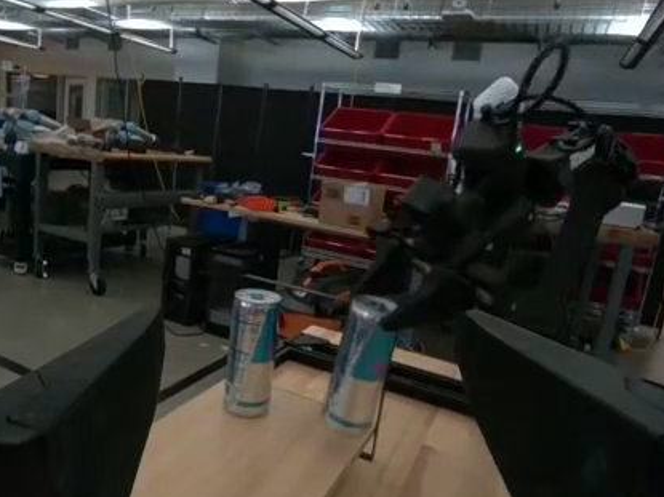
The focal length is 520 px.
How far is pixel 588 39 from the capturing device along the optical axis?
4838 millimetres

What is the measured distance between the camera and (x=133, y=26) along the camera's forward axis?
16.144ft

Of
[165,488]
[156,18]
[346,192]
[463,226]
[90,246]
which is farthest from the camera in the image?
[156,18]

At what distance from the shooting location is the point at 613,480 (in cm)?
7.5

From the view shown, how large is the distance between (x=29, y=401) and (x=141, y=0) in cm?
559.9

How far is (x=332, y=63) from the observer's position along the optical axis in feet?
16.61

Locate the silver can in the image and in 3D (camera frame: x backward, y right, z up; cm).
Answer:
[359, 361], at (-52.3, 2.5, -11.3)

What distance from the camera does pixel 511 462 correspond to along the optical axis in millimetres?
97

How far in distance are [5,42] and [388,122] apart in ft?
12.89

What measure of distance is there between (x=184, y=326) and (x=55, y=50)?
11.797ft

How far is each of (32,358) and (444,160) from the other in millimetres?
3000

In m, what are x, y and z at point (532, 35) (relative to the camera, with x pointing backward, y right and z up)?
(-4.954, 1.821, 1.959)

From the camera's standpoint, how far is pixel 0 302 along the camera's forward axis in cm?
304.8

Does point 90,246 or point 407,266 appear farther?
point 90,246

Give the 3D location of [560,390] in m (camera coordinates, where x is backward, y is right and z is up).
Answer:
(-0.084, 0.035, -0.022)

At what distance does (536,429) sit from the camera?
90mm

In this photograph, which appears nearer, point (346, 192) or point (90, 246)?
point (346, 192)

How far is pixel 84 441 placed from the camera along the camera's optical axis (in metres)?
0.06
